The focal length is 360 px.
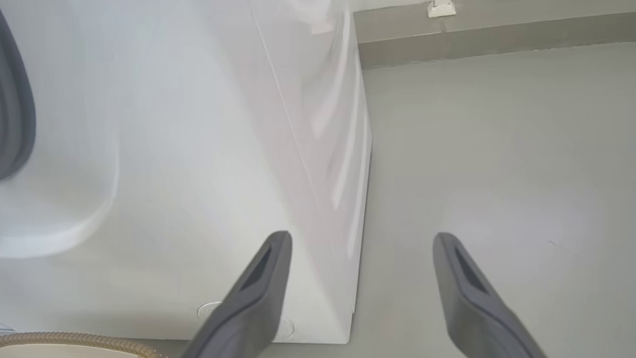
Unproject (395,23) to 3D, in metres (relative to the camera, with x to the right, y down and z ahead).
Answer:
(0.216, -0.434, 1.026)

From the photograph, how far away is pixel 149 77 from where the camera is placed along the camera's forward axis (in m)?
0.208

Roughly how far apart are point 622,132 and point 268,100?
68.8cm

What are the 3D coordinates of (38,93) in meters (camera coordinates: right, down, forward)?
(-0.185, -0.056, 0.256)

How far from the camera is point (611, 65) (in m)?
0.769

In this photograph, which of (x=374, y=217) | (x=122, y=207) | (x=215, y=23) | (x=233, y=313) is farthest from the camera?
(x=374, y=217)

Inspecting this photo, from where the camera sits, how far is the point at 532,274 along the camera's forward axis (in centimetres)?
44.8

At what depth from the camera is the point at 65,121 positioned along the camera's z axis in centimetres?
26.7

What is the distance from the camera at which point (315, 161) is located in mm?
325

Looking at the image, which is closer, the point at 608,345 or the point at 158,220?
the point at 158,220

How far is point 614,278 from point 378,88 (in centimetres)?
66.3

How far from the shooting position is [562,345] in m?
0.373

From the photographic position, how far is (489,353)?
68mm

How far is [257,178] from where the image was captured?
0.245 m

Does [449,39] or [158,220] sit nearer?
[158,220]

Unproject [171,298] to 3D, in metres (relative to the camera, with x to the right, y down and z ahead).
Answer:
(-0.157, 0.129, 0.389)

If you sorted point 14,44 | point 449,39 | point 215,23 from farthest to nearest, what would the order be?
point 449,39 > point 14,44 > point 215,23

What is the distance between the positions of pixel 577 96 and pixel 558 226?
1.234 ft

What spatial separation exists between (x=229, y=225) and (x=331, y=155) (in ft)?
0.482

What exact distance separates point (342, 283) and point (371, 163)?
35.2 centimetres

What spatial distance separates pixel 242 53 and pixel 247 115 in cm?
3.3

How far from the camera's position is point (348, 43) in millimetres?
539

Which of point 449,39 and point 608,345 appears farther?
point 449,39
